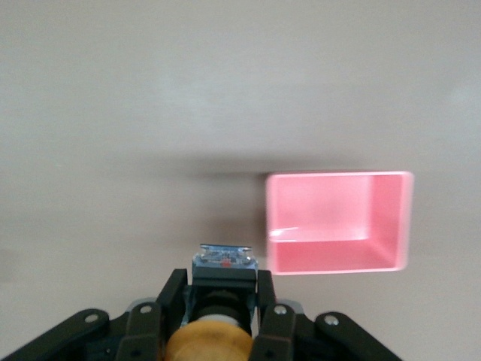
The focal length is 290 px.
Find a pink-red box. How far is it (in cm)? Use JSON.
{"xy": [338, 256], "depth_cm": 34.0}
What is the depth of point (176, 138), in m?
0.350
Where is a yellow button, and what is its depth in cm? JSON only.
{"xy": [209, 341], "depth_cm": 10.5}
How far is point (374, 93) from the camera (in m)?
0.347
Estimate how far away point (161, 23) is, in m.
0.327
